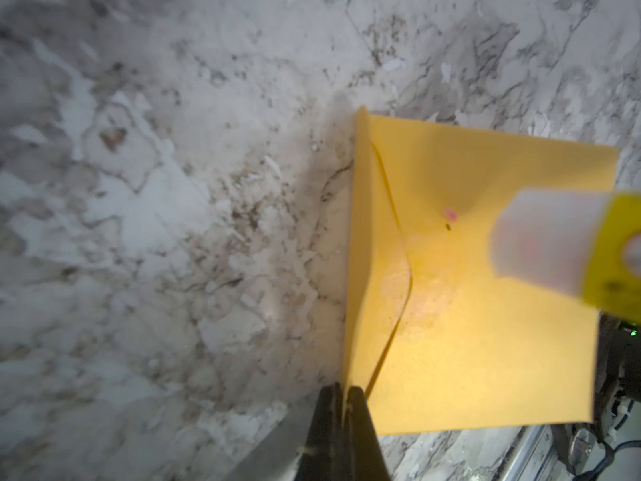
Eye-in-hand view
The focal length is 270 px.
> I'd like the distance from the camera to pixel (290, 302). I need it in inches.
3.4 inches
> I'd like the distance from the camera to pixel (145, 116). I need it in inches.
2.6 inches
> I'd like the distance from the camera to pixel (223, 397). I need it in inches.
3.2 inches
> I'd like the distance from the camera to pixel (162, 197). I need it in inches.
2.7 inches
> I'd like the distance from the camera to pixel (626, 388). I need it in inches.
7.3 inches
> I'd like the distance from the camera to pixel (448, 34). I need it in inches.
4.2 inches
